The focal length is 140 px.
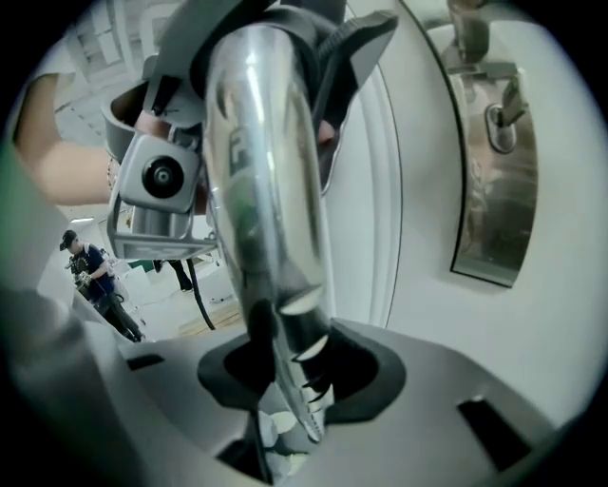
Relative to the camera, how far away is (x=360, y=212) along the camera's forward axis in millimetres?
163

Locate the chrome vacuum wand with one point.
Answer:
(265,191)

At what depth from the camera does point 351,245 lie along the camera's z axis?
186 mm

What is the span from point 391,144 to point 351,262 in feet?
0.494

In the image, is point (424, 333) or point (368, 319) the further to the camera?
point (368, 319)

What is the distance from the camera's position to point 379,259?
16.7 centimetres

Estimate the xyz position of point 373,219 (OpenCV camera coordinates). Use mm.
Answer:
(81, -30, 156)

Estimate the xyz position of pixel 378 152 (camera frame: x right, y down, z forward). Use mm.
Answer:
(78, -97, 125)

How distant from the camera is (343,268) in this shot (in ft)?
0.679

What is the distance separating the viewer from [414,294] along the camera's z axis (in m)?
0.146

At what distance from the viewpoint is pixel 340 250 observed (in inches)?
7.85

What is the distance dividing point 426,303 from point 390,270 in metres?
0.061

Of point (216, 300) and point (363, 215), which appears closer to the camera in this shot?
point (363, 215)

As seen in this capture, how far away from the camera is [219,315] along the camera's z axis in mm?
1513

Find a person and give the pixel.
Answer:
(90, 271)

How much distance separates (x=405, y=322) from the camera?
0.165 m

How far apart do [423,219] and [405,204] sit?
0.023m

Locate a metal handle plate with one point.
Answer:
[489, 144]

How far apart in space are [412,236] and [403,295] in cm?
8.0

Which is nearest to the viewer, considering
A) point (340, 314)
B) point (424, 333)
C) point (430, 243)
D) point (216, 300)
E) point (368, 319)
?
point (430, 243)
